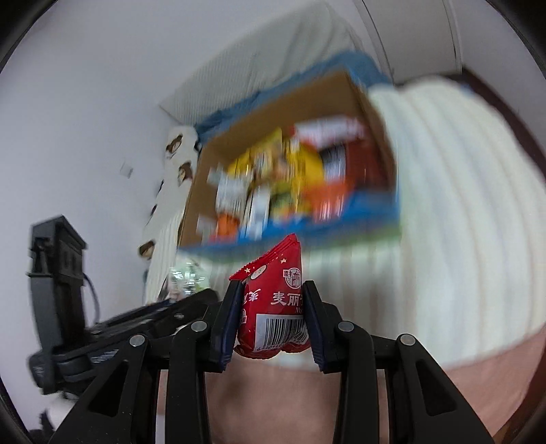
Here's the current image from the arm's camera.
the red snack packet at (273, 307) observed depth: 9.4 cm
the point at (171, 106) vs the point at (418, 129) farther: the point at (171, 106)
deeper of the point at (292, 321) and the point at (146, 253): the point at (146, 253)
